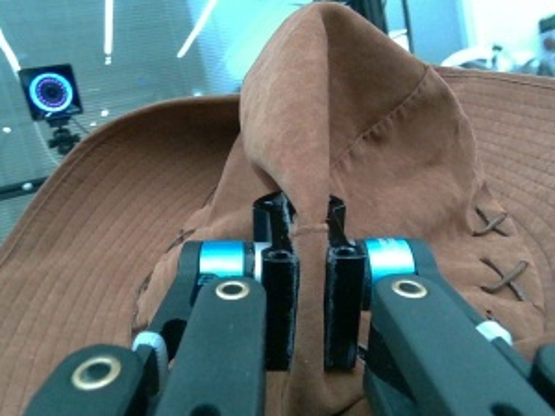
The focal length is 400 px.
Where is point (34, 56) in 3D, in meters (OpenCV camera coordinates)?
(-1.059, -0.661, 1.680)

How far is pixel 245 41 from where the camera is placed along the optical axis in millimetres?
2006

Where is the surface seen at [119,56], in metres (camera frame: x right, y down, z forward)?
(-0.730, -0.700, 1.810)

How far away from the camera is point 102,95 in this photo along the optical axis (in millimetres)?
1808

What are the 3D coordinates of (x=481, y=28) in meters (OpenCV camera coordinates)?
(1.481, -1.306, 3.005)

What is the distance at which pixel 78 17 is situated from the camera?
1.720 m

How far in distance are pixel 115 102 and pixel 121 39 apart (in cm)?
28.5

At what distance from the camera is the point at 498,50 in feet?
9.188

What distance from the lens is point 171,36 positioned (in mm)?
1879

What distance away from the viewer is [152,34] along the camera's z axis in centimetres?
184.8

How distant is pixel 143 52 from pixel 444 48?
2166 mm

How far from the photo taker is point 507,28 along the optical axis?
298.7 cm

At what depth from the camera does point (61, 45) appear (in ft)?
5.622

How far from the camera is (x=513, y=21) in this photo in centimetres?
297.1
